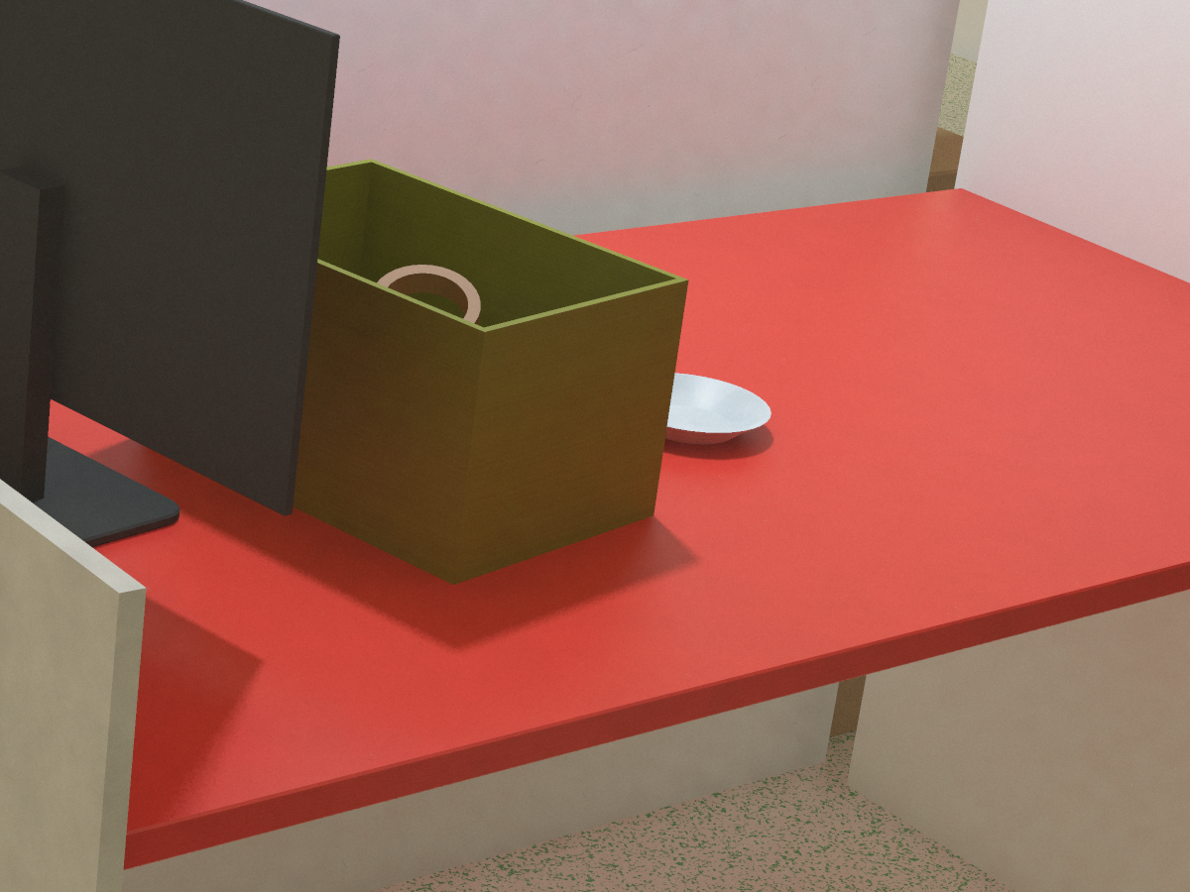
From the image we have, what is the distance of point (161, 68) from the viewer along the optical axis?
7.356 feet

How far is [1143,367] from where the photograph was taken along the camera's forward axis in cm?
316.5

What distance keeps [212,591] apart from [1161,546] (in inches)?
35.05

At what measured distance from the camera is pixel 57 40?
231.6cm

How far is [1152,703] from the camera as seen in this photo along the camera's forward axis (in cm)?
361.4

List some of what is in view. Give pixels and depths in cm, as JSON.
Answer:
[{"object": "monitor", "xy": [158, 245], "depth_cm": 228.5}]

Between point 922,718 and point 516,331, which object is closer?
point 516,331

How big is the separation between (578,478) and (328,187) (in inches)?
15.82

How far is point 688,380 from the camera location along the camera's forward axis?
287.8 cm

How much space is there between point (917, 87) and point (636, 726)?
1.661m

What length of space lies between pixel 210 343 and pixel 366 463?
8.98 inches

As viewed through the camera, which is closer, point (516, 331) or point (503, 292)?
point (516, 331)

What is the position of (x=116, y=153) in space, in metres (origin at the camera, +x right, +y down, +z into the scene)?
(-0.372, -0.228, 2.295)

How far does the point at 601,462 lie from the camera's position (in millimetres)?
2512

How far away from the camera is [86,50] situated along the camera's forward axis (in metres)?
2.295

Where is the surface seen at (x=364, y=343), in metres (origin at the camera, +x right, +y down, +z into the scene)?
(-0.189, -0.084, 2.419)

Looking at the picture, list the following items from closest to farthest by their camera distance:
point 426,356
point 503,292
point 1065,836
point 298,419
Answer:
1. point 298,419
2. point 426,356
3. point 503,292
4. point 1065,836

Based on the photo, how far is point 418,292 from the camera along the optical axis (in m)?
2.722
